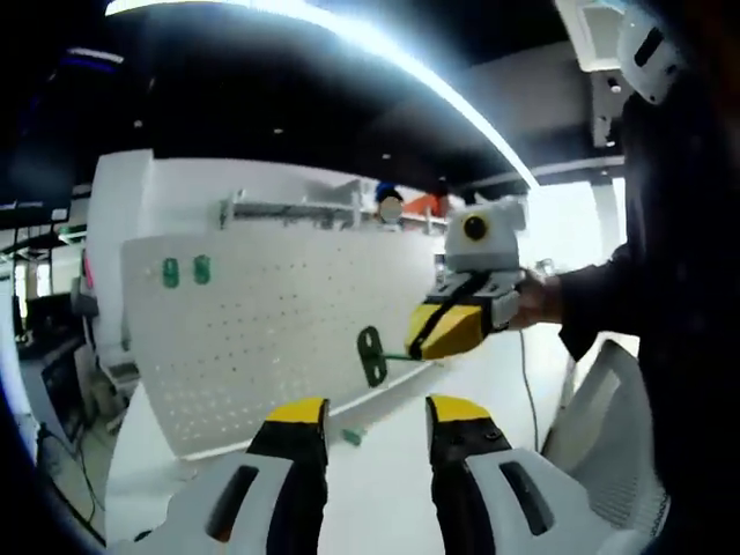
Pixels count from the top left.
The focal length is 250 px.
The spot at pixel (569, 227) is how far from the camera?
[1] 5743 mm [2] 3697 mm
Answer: 2
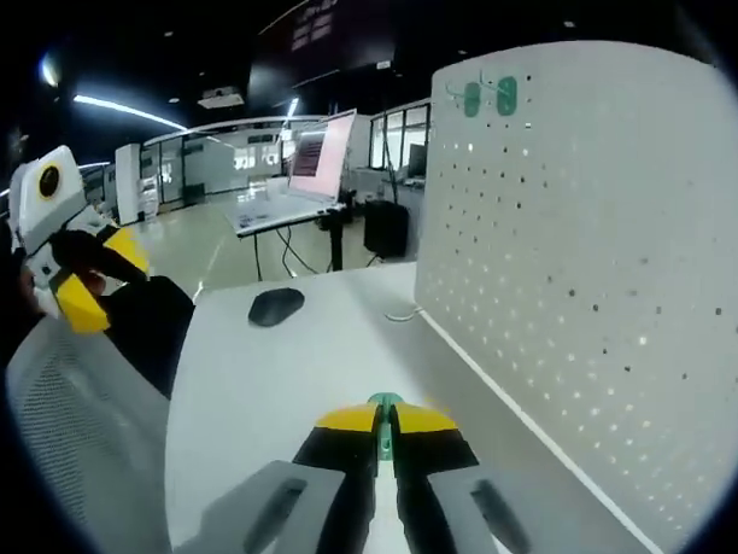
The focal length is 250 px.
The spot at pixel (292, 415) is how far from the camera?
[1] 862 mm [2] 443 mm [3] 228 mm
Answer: 3
